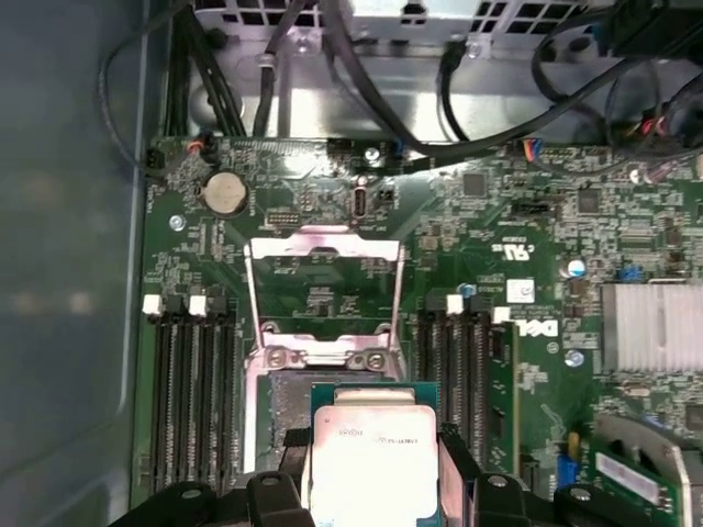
What's the z-distance of the cpu at (375, 467) from the camera, in centimeters? -> The camera sees the cpu at (375, 467) at a depth of 14.8 centimeters.
Please report the distance between the lens and pixel (379, 444). Use centimeters. -> Looking through the camera, pixel (379, 444) is about 14.8 centimeters away.
What's the depth to pixel (143, 142), in centimeters? -> Pixel (143, 142) appears at a camera distance of 21.1 centimeters.
For this photo, is pixel (684, 315) or pixel (322, 402) closer to the camera? -> Between pixel (684, 315) and pixel (322, 402), the one more in the foreground is pixel (322, 402).
Measure the straight-line distance from pixel (379, 444) to the cpu at (375, 467). Use centimeters. -> The estimated distance from the cpu at (375, 467) to pixel (379, 444) is 0.8 centimeters.
Find the depth of pixel (54, 304). Use centimeters. -> The z-distance from the camera to pixel (54, 304) is 15.1 centimeters.
please estimate depth for pixel (205, 260)
Use centimeters. -> Pixel (205, 260) has a depth from the camera of 21.2 centimeters.
Report the point-to-point distance between pixel (684, 315) and pixel (143, 142). Use centimeters. -> A string stretched from pixel (684, 315) to pixel (143, 142) would measure 27.6 centimeters.
